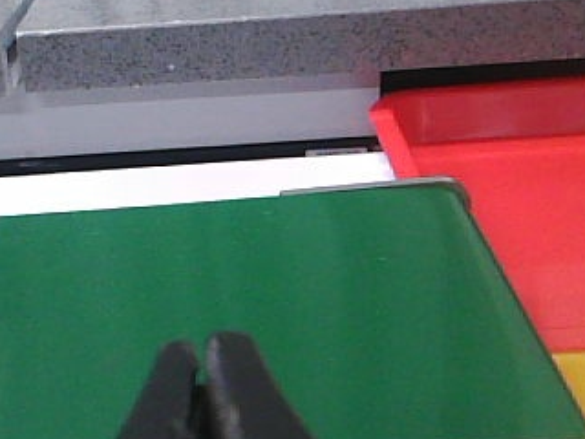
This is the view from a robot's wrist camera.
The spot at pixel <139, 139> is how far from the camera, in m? approx. 0.562 meters
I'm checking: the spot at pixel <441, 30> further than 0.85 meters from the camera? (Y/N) N
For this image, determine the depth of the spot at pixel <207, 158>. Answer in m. approx. 0.571 meters
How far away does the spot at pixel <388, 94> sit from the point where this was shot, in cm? approx. 55.4 centimeters
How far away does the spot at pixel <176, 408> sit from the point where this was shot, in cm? approx. 9.3 centimeters
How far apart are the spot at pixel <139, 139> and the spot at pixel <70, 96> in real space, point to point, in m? approx. 0.054 meters
